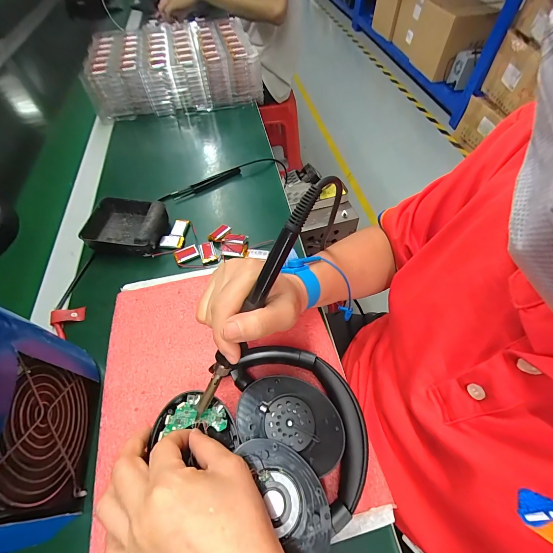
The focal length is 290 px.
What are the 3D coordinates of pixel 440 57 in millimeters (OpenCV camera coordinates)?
(1076, -1432, 1871)

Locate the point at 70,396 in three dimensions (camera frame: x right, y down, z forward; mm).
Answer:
(-184, 108, 256)

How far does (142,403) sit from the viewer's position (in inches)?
10.74

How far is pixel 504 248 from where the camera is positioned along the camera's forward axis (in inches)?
8.16

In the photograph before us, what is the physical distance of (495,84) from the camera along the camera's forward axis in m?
1.523

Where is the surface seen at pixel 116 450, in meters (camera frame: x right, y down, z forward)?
(-0.140, 0.152, 0.250)

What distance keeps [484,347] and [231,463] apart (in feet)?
0.645

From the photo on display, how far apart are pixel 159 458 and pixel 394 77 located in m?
2.756

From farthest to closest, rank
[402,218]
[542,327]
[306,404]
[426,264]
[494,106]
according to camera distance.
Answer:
[494,106] → [402,218] → [426,264] → [306,404] → [542,327]

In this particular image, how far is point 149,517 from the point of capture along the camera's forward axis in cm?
16.1

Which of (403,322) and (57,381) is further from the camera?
(403,322)

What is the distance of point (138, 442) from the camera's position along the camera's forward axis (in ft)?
0.715

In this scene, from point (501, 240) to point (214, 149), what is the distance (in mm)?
484

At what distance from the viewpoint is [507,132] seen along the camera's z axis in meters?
0.228

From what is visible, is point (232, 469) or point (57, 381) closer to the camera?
point (232, 469)

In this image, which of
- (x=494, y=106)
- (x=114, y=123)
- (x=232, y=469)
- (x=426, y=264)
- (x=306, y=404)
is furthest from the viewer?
(x=494, y=106)

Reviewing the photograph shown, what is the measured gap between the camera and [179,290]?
344 millimetres

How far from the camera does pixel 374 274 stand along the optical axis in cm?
34.0

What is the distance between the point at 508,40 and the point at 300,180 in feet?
5.584

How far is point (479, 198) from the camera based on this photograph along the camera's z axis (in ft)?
0.762

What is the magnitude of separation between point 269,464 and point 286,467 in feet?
0.042

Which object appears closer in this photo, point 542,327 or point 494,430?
point 542,327

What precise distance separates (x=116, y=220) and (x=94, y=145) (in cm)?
28.0
